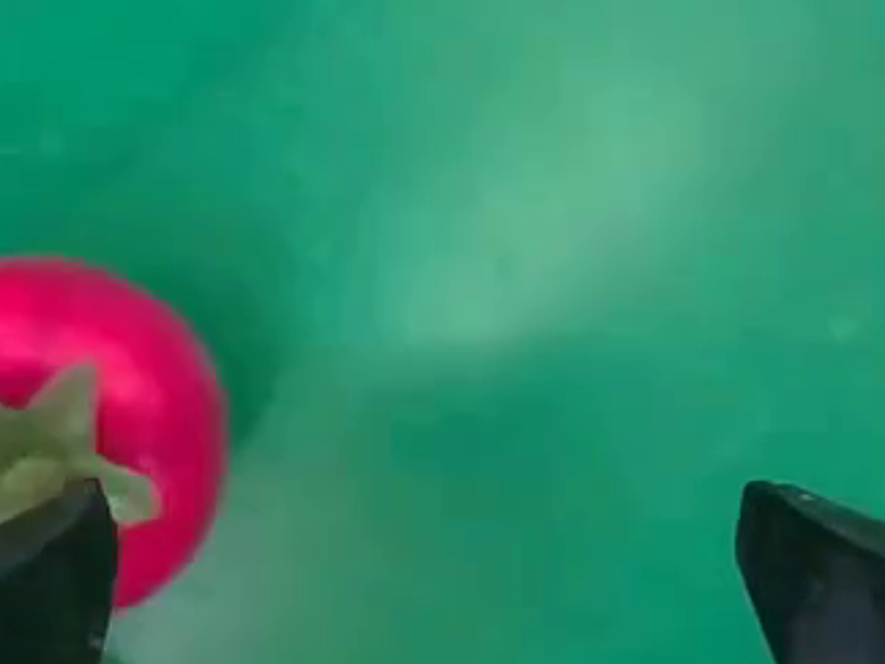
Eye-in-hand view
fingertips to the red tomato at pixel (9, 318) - 8 centimeters
